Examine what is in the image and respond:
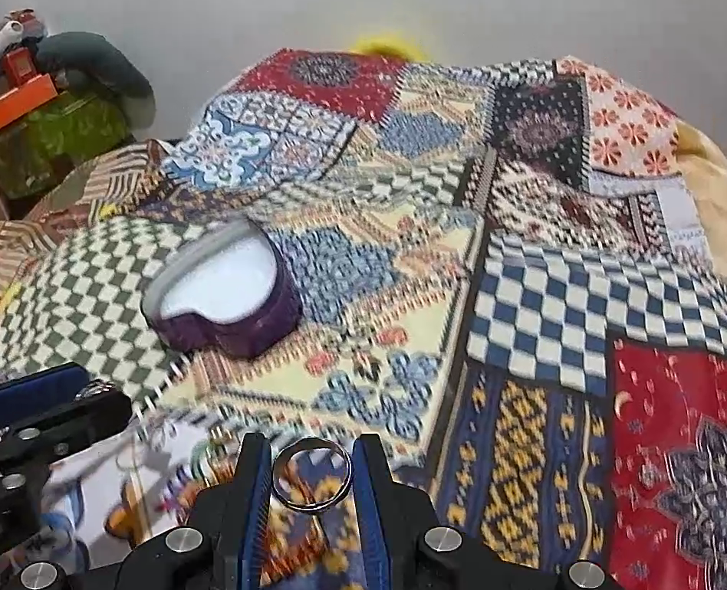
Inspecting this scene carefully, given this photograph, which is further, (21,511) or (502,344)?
(502,344)

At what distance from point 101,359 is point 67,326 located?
5.1 cm

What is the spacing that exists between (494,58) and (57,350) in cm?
136.7

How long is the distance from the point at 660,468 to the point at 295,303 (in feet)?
0.77

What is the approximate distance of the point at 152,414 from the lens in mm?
251

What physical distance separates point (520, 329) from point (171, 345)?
218 mm

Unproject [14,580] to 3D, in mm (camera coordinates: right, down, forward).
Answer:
(-55, 46, 51)

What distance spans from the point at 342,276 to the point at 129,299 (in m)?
0.17

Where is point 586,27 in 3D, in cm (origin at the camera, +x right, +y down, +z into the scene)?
(66.0, -77.0, 109.7)

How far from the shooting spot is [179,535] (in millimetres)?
71

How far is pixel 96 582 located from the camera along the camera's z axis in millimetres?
59

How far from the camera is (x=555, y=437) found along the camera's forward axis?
211mm

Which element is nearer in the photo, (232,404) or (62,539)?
(62,539)

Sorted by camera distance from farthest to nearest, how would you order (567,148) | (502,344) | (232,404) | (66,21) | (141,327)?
(66,21)
(567,148)
(141,327)
(502,344)
(232,404)

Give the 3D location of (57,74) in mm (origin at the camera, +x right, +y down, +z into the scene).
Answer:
(-1003, -785, 1238)

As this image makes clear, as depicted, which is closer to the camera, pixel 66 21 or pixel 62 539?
pixel 62 539

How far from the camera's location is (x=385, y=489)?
0.09 meters

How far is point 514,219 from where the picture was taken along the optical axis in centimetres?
39.2

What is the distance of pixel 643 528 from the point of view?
16.8 cm

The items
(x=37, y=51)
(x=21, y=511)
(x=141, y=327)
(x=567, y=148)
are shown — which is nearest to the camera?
(x=21, y=511)

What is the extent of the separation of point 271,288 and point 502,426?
15.0cm

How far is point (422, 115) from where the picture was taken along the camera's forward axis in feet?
2.13

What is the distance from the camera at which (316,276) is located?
32.5 centimetres
